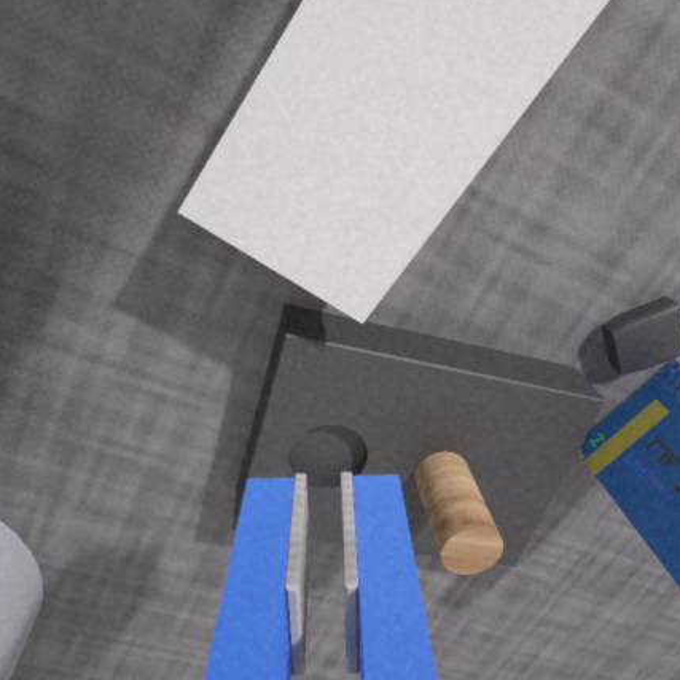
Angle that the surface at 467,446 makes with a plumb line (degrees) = 89
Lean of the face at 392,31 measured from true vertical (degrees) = 90
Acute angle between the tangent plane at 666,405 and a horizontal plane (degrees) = 90
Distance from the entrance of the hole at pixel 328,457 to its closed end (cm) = 0.5
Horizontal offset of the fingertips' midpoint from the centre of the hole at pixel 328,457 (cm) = 3.1
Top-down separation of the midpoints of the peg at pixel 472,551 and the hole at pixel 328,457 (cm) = 3.4
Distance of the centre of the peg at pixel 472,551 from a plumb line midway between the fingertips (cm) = 5.4
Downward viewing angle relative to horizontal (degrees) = 62
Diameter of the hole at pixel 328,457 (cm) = 2.2
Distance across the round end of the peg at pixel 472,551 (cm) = 1.6
